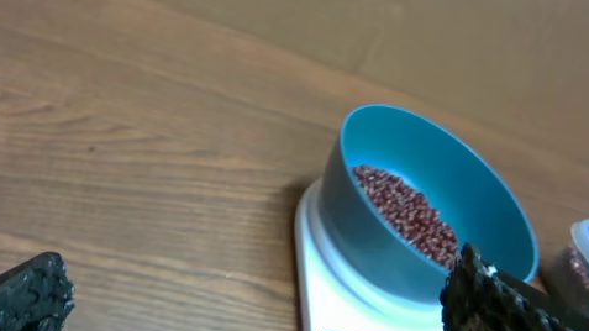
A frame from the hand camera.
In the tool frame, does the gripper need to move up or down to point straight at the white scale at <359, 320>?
Move the gripper down.
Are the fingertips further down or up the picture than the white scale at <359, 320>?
The fingertips are further up in the picture.
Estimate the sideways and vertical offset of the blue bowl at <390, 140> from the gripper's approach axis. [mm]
It's 115 millimetres right and 96 millimetres down.
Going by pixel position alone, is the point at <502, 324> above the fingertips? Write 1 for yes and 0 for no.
0.
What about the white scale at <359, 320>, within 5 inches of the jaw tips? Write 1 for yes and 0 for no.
0
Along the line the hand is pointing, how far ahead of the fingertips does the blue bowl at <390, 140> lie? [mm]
Approx. 261 millimetres.
